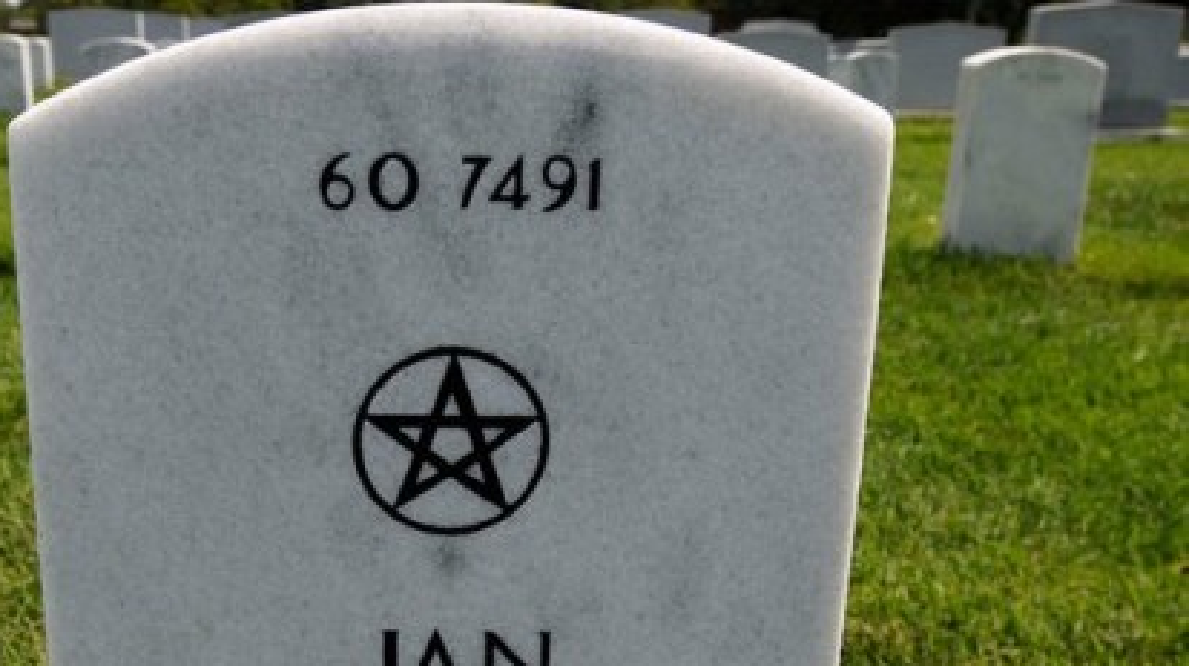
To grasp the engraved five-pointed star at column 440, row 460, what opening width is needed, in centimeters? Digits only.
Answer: 6
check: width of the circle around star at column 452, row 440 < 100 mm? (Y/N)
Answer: Y
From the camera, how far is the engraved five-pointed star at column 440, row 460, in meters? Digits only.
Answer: 0.80
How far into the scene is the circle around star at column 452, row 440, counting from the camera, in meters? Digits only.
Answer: 0.80
